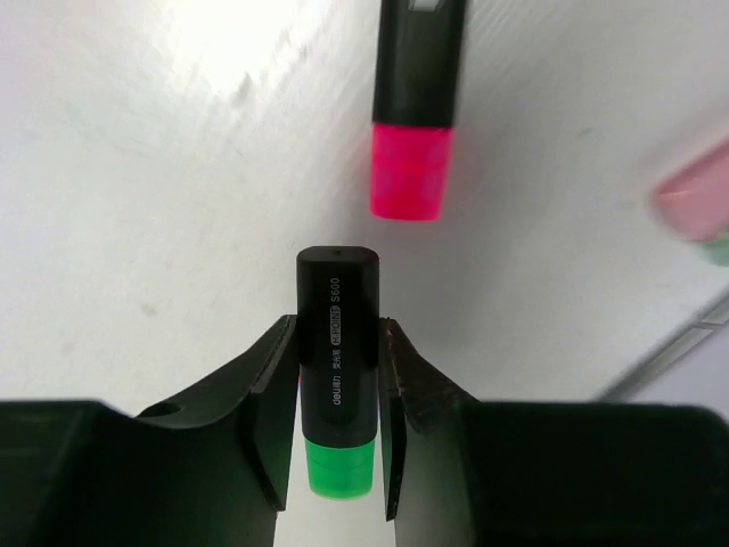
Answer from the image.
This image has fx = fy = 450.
Query: Tell me the distance from the viewpoint to the spot at (146, 331). (in millimetres) Tell me briefly.
Result: 210 millimetres or so.
Query: I'm trying to figure out if the spot at (60, 162) or the spot at (415, 137) is closer to the camera. Which? Answer in a sentence.
Result: The spot at (415, 137) sits closer.
Query: Can you see whether the spot at (252, 351) or the spot at (338, 202) is farther from the camera? Answer in a sentence.
Result: The spot at (338, 202) is the more distant one.
Query: What depth would a depth sensor at the camera report for the spot at (237, 139)? (in millimetres) Answer in a sentence.
Result: That's 169 millimetres.
Query: From the camera, how far is the spot at (113, 383)? (in millimetres) Answer in a sentence.
Result: Its depth is about 226 millimetres.
Query: Measure how far the spot at (237, 139) and the spot at (60, 162) are from each other. (in millimetres) Answer in a sentence.
Result: It comes to 71 millimetres.
Query: Measure the straight-line distance from the spot at (415, 137) to the spot at (252, 351). (in millimetres) Tell me briefly.
Result: Close to 89 millimetres.
